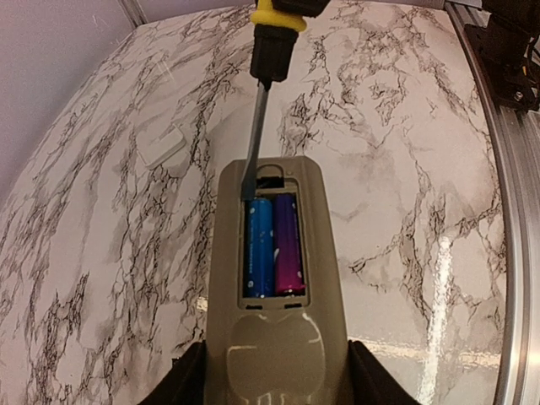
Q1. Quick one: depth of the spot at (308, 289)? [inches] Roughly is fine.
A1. 4 inches

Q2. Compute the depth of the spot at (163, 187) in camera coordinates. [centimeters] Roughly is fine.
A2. 28 centimeters

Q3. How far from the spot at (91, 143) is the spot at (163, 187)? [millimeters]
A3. 189 millimeters

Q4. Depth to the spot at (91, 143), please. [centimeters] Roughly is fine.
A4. 36 centimeters

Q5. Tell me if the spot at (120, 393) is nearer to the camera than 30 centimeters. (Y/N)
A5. Y

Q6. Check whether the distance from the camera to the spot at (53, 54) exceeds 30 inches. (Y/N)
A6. N

